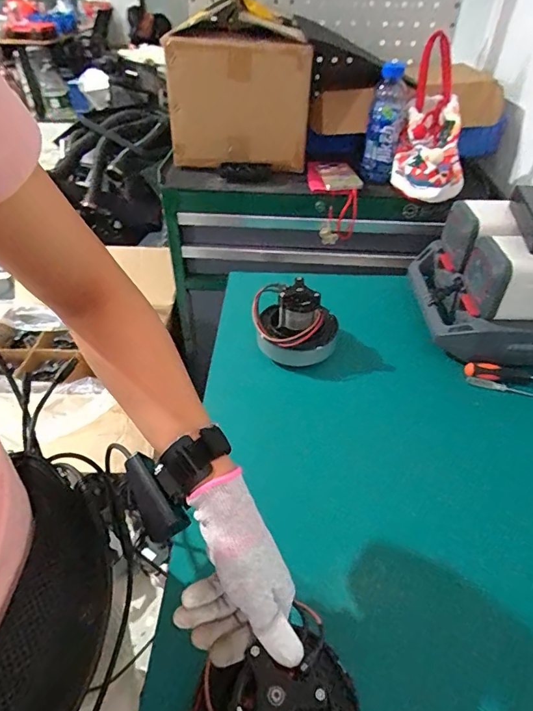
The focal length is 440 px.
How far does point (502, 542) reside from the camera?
625mm

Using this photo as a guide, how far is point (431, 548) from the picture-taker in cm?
67.8

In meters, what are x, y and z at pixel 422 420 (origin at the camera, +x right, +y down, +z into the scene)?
(0.252, 0.105, 0.713)

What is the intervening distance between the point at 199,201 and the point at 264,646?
814 millimetres

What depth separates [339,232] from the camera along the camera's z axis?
913 mm

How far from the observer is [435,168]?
0.806 metres

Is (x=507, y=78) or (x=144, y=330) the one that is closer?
(x=144, y=330)

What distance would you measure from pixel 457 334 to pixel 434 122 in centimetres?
43.8

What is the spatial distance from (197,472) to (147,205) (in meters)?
1.431

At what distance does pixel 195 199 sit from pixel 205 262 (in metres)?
0.144

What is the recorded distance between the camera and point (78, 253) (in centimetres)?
31.9

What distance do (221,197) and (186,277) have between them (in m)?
0.198

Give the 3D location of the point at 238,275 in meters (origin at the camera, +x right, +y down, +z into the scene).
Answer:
(-0.055, -0.158, 0.880)

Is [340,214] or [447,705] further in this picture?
[340,214]

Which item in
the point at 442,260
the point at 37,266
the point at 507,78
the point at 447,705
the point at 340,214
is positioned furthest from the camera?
the point at 507,78

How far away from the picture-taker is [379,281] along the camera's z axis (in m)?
0.873

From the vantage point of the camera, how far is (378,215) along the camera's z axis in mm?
904

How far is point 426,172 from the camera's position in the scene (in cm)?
82.5

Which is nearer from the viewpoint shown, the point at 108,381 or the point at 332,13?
the point at 108,381

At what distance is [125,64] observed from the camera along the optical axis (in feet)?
5.826

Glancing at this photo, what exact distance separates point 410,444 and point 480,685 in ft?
1.049

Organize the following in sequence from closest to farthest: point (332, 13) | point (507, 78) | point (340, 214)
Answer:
point (340, 214)
point (332, 13)
point (507, 78)

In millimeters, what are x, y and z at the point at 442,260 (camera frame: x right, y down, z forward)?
(316, -169, 790)
